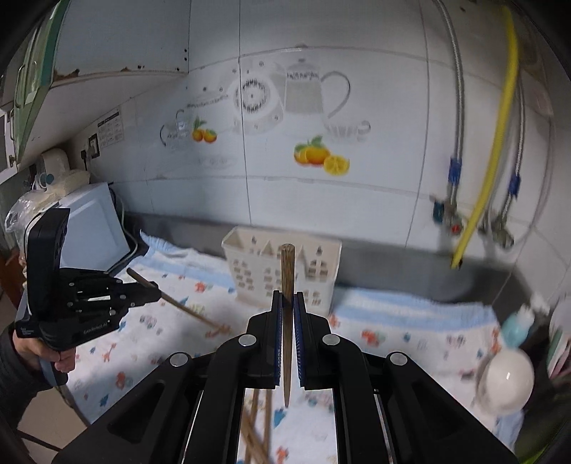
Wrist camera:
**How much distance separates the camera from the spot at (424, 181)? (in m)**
0.318

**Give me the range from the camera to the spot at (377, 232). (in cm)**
40.0

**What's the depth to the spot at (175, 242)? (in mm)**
563

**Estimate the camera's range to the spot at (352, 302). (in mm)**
422

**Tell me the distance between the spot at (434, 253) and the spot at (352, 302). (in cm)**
20.0

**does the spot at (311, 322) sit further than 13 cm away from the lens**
No.

